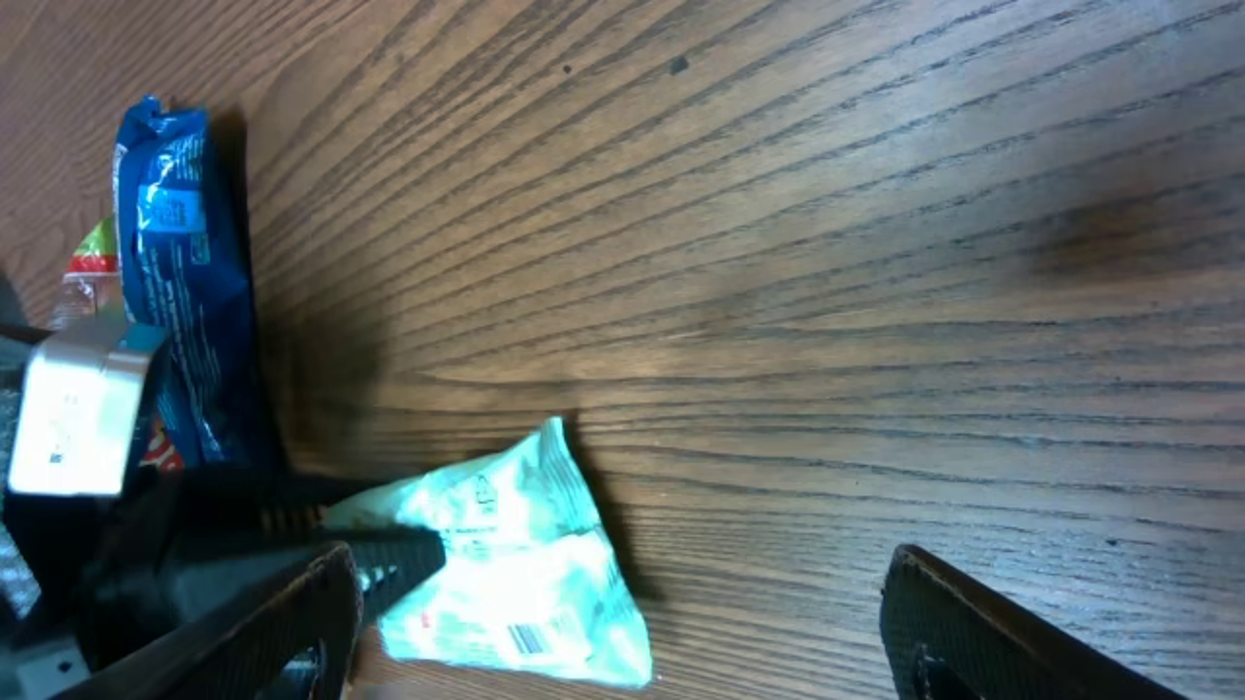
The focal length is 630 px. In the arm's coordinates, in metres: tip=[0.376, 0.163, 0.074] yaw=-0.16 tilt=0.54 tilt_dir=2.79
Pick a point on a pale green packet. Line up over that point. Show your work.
Pale green packet: at (526, 609)
Spot straight below the gripper: (782, 391)
Offset right in the picture ≈ -0.072 m
Offset up in the picture ≈ -0.088 m
Picture right, in the arm's axes = (cos(yaw), sin(yaw)) = (cos(-0.16), sin(-0.16)) = (0.987, -0.159)
Picture up, in the arm's axes = (-sin(yaw), cos(yaw)) = (0.159, 0.987)
Move = offset right × picture right + offset up × picture up = -0.072 × (0.987, -0.159) + (-0.088) × (0.159, 0.987) = (-0.085, -0.075) m
Goal = tip + move = (0.376, 0.163) + (-0.085, -0.075) = (0.291, 0.088) m
Length of the move = √((-0.085)² + (-0.075)²) = 0.113 m
Already lined up (within 0.02 m)? 0.113 ≥ 0.02, so no
